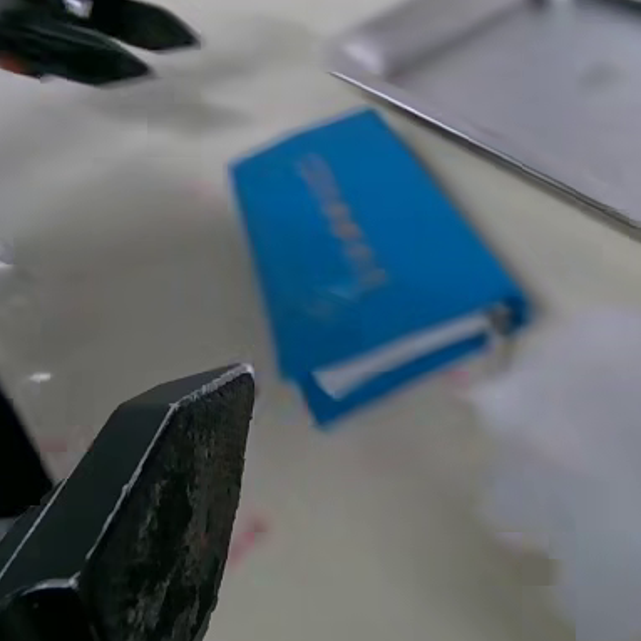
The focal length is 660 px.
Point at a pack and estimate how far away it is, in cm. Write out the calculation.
Location: (367, 251)
Edges: (261, 301), (460, 212)
Apparent span = √((460 - 261)² + (301 - 212)²) = 218 px
Physical span ≈ 8.3 cm
Distance = focal length × physical span / apparent span = 660 × 8.3 / 218 = 25.1 cm
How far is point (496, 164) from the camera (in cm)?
29.5
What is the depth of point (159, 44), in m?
0.425
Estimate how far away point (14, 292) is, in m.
0.331
